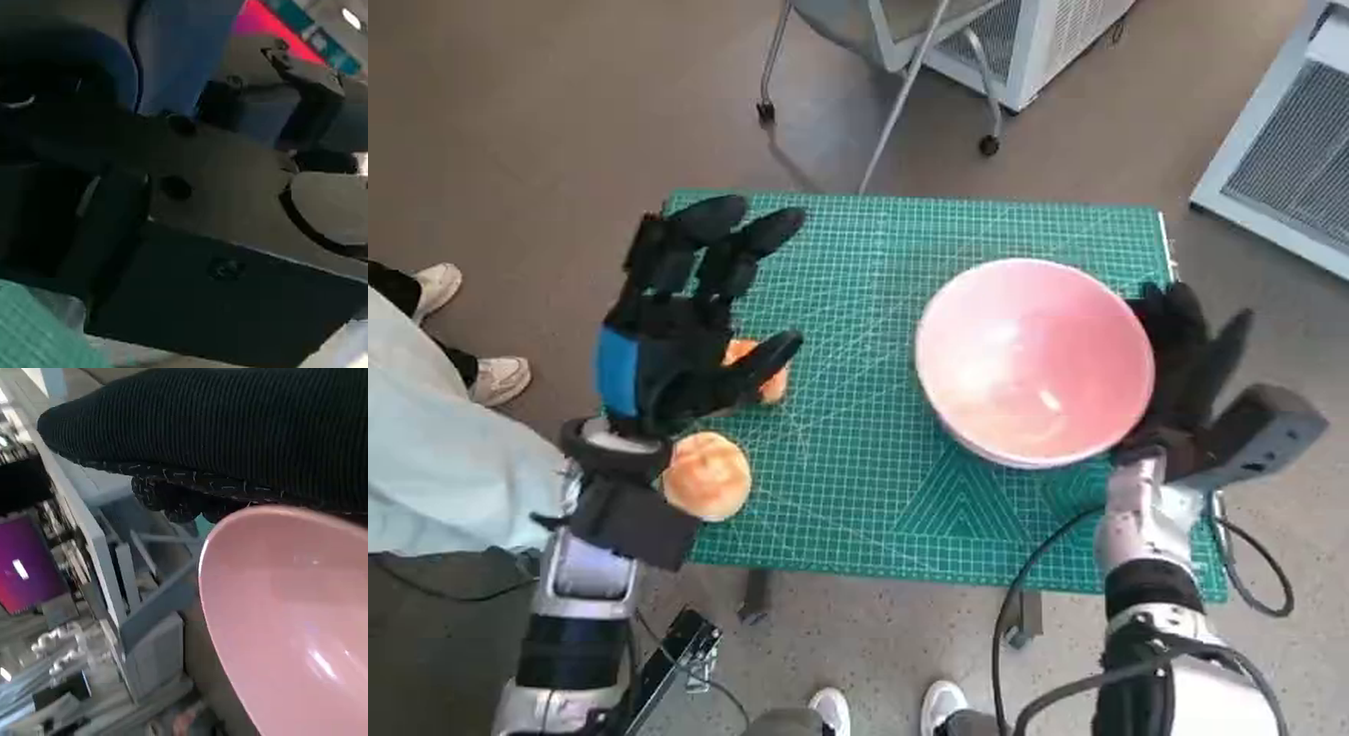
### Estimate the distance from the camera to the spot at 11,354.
The spot at 11,354 sits about 41.1 cm away.

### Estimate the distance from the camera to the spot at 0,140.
The spot at 0,140 sits about 6.0 cm away.

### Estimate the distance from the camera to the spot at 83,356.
The spot at 83,356 sits about 47.8 cm away.

